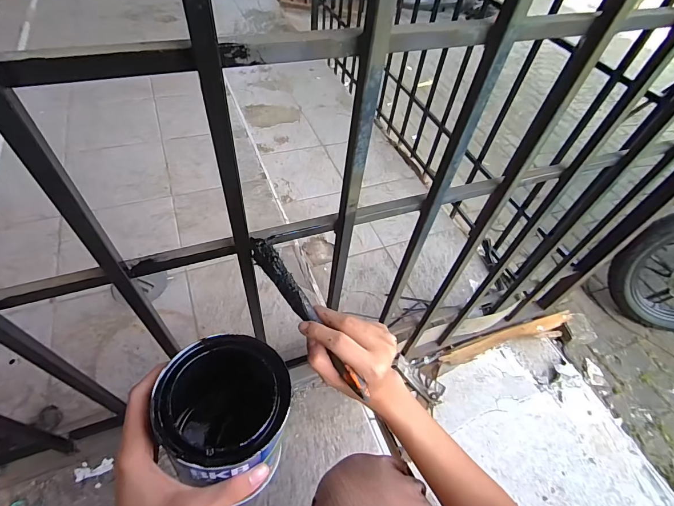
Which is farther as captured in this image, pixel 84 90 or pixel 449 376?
pixel 84 90

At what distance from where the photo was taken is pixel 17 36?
1512mm

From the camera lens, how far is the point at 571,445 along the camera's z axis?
0.81 meters

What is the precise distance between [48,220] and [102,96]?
0.88m

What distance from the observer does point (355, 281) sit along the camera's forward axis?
1081 millimetres

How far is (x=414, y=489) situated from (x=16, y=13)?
7.926ft

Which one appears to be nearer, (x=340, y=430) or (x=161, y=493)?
(x=161, y=493)

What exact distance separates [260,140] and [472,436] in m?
1.25

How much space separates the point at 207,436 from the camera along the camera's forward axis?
0.41m

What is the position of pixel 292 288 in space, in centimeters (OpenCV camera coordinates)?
(-4.3, 3.4, 33.8)

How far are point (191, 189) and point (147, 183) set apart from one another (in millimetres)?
161

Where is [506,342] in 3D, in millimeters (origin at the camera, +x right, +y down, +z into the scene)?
(467, 248, 980)

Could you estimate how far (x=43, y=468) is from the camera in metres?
0.60

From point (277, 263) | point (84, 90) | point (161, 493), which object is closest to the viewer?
point (161, 493)

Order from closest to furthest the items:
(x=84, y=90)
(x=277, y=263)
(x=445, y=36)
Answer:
(x=445, y=36) < (x=277, y=263) < (x=84, y=90)

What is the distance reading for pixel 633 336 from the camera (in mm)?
1266

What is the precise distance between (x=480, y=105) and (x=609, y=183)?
0.39 m

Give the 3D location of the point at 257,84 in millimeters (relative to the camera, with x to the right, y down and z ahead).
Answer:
(-382, -809, 1689)

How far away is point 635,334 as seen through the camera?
127.1 centimetres

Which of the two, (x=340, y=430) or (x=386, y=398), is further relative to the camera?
(x=340, y=430)

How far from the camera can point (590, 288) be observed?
136.8 cm

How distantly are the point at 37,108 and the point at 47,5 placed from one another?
42.99 inches

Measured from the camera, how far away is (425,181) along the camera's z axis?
142.5 centimetres
